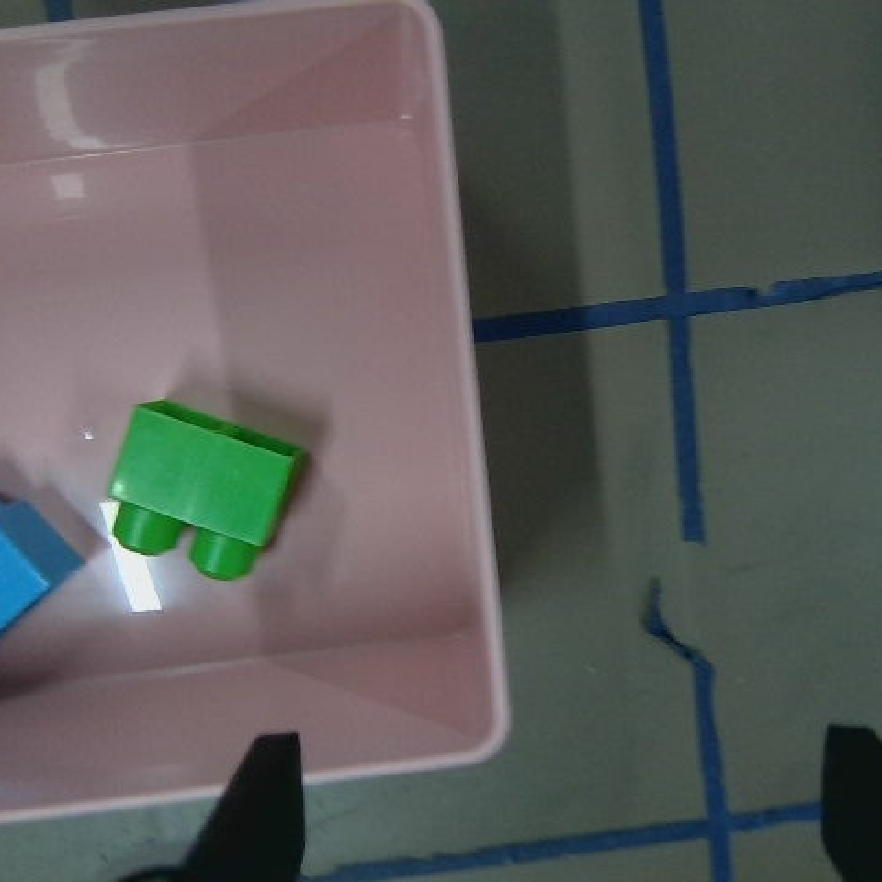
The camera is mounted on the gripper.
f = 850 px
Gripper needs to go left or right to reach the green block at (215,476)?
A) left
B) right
A
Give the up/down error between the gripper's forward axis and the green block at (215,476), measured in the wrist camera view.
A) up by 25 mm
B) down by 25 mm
A
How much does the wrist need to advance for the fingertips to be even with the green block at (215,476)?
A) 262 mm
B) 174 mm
B
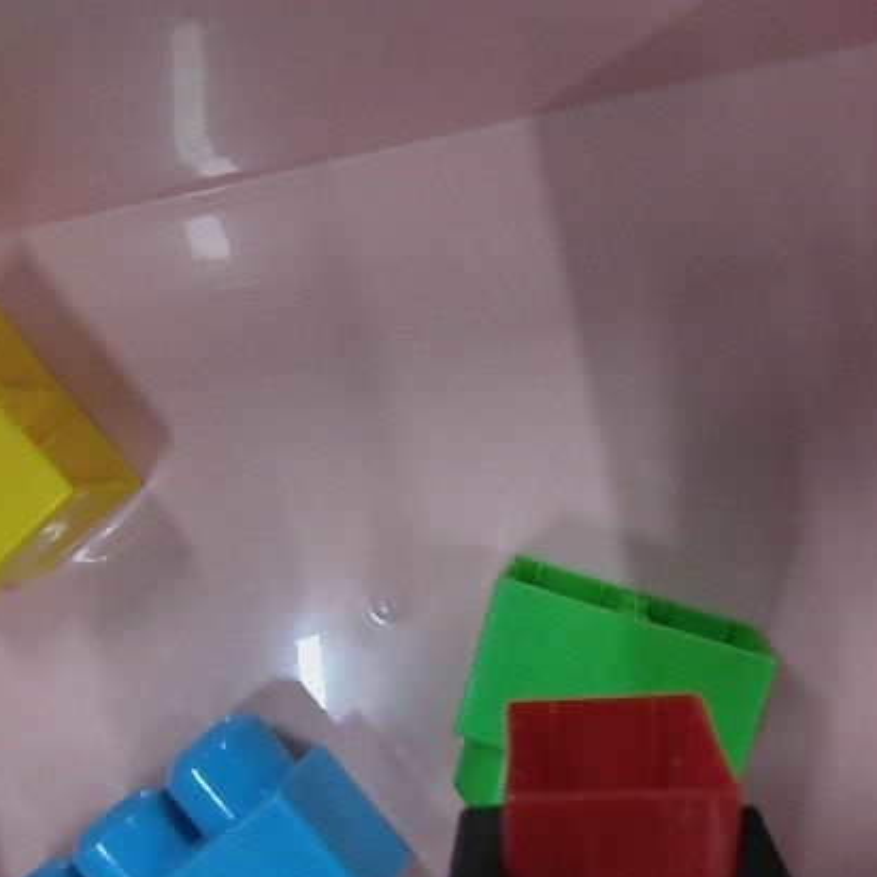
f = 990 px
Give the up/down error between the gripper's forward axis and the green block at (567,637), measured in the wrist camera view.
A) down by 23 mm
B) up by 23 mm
B
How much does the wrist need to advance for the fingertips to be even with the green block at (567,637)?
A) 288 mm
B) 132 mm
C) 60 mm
C
